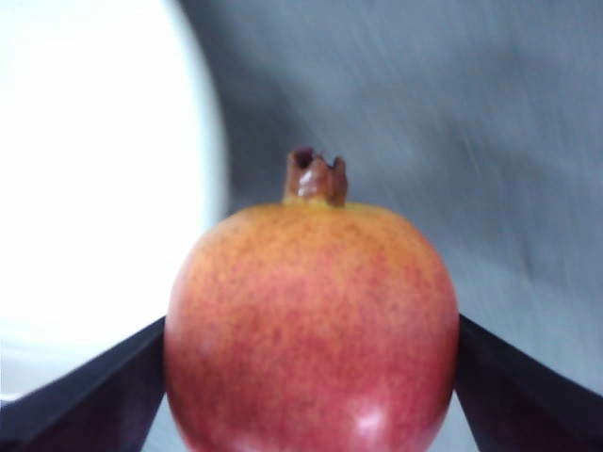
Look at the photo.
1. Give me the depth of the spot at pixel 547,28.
141 millimetres.
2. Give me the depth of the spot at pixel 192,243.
166 millimetres.
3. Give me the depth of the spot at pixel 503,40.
143 millimetres.
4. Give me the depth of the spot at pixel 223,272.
90 millimetres.
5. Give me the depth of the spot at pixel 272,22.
151 millimetres.
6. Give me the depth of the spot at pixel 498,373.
93 millimetres.
